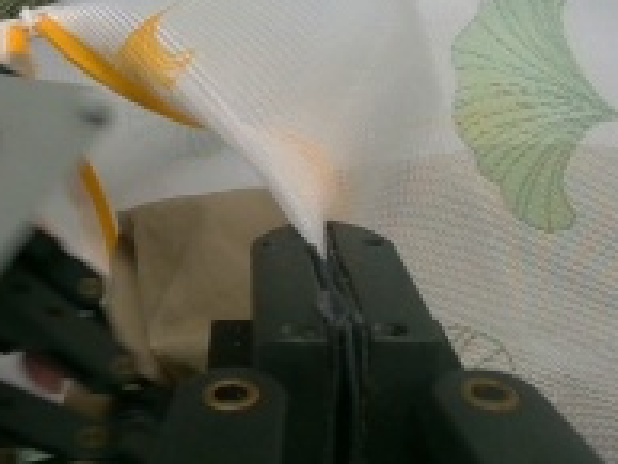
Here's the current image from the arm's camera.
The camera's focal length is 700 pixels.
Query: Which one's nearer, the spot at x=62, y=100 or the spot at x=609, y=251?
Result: spot at x=62, y=100
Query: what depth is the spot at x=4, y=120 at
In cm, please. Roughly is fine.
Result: 12
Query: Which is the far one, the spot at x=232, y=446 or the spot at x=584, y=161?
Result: spot at x=584, y=161
